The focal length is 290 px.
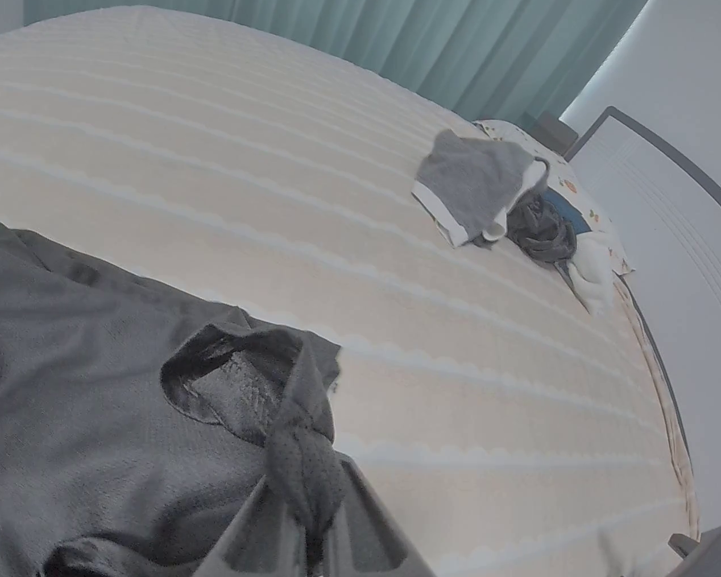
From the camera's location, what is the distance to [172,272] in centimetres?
18.0

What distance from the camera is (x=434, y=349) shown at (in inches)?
10.02

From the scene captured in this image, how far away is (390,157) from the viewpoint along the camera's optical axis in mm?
467

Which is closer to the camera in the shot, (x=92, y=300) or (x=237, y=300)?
(x=92, y=300)

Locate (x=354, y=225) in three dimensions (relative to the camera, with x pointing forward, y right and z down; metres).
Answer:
(0.306, -0.006, -0.065)

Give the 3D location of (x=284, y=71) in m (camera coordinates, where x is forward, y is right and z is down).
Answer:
(0.564, -0.153, -0.490)

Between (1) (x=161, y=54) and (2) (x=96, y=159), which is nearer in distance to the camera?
(2) (x=96, y=159)

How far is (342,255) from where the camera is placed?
0.886ft

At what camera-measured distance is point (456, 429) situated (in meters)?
0.215

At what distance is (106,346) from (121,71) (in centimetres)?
49.9

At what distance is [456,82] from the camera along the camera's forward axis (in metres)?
1.297

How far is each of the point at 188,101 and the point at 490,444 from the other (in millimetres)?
531

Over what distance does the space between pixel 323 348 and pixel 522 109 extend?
1.792 meters

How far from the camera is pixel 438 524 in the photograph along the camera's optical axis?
0.162 m

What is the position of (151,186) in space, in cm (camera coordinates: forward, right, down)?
(21.5, -18.2, -9.4)

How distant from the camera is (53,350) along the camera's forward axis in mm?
101

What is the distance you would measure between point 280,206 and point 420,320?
0.557 feet

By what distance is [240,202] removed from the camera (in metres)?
0.251

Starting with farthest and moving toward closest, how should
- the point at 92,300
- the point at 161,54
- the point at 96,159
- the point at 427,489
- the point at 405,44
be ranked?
the point at 405,44 > the point at 161,54 > the point at 96,159 > the point at 427,489 > the point at 92,300

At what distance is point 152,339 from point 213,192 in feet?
0.527

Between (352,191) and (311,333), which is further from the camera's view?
(352,191)

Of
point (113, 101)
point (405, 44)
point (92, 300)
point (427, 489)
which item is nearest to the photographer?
point (92, 300)

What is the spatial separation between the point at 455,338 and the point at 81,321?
292mm
